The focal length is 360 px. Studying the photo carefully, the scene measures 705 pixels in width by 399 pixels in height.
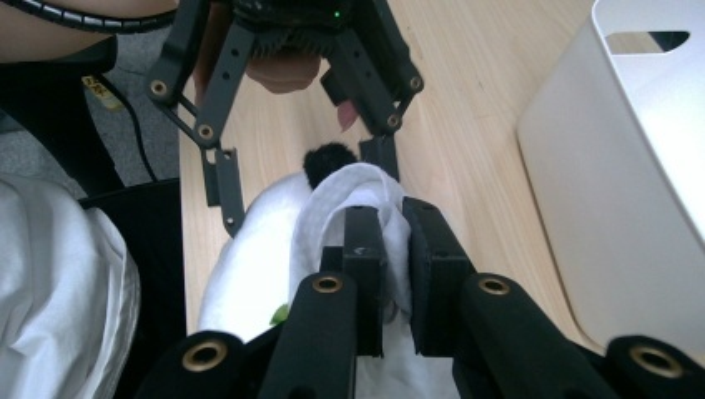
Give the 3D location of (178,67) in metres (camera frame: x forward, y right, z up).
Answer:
(0.136, -0.065, 0.051)

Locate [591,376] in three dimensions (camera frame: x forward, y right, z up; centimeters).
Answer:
(4.8, 3.2, -2.4)

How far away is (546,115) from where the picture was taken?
0.33 metres

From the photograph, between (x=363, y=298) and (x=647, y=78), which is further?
(x=647, y=78)

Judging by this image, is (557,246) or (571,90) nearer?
(571,90)

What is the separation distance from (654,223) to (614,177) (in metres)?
0.04

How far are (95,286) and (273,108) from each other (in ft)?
0.82

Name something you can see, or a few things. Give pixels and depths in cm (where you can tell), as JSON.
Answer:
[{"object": "bin", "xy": [631, 192], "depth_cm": 23.7}, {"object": "toy", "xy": [350, 200]}]

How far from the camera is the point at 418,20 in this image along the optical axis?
46.8cm

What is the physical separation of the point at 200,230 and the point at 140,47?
130.4 centimetres

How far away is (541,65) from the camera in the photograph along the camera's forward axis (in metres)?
0.44

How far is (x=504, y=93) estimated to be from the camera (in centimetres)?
42.1

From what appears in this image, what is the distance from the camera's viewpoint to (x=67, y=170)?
0.53 m

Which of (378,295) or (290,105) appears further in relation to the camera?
(290,105)

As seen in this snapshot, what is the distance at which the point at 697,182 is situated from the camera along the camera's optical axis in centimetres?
36.5

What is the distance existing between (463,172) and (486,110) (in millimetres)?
90

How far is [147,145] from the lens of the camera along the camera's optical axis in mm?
1138

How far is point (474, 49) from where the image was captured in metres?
0.45
